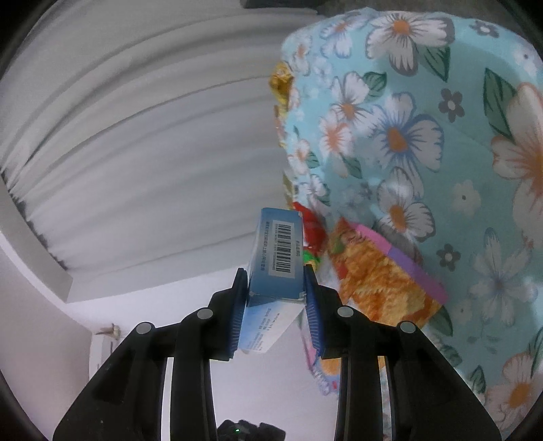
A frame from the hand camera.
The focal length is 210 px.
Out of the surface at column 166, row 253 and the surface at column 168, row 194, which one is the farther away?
surface at column 166, row 253
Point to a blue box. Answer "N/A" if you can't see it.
column 277, row 261
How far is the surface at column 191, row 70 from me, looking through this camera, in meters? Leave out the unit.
0.677
